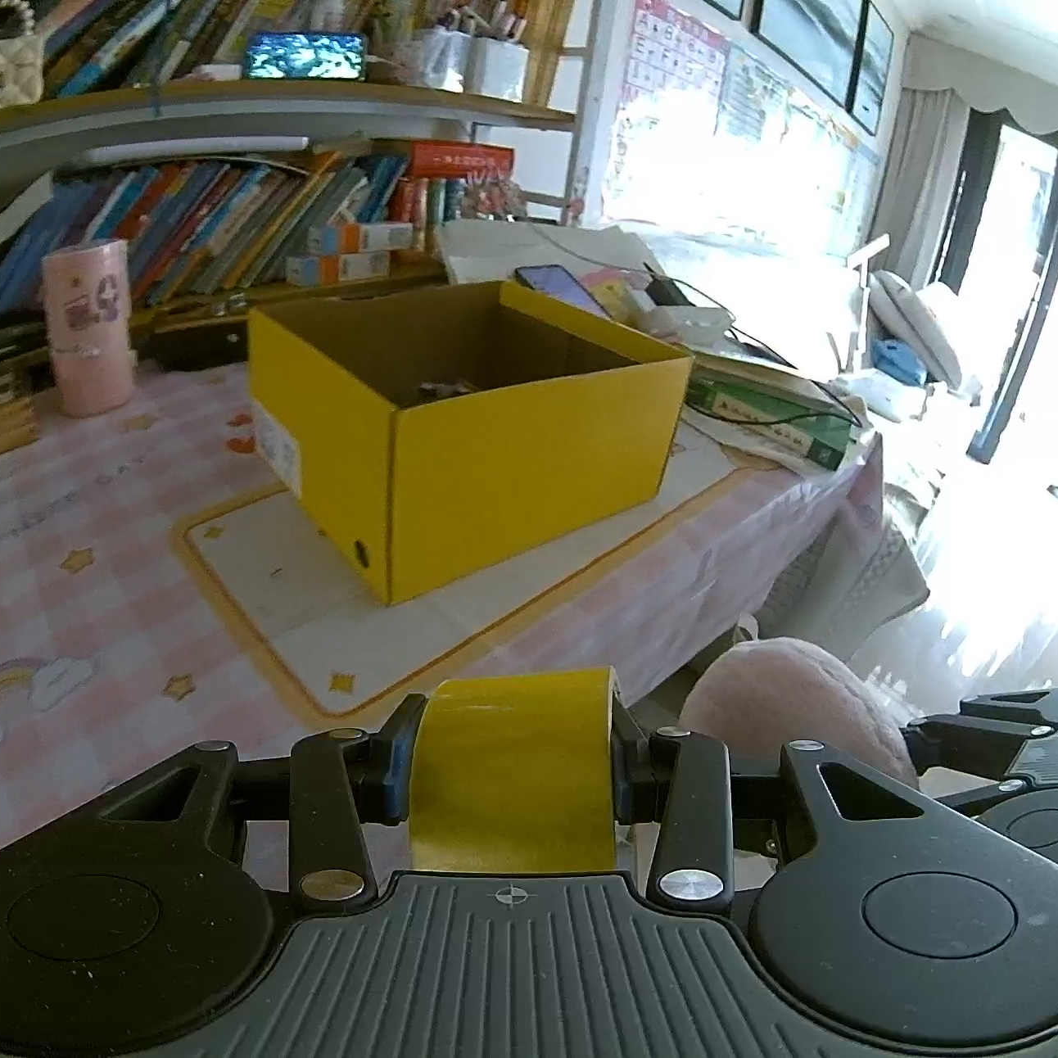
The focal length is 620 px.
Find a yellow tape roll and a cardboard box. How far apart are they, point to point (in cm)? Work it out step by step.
Yellow tape roll: at (513, 757), depth ≈ 10.6 cm
Cardboard box: at (427, 494), depth ≈ 30.6 cm
Difference across the image ≈ 8.1 cm
Depth difference = 30.6 - 10.6 = 20.0 cm
Total distance = sqrt(difference across the image^2 + depth difference^2) = sqrt(8.1^2 + 20.0^2) = 21.6 cm
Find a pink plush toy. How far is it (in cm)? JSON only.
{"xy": [768, 694], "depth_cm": 18.4}
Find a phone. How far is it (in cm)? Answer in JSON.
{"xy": [305, 54], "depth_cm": 53.2}
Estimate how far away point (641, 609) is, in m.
0.39
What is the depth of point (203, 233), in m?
0.64
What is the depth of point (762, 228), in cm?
194.9
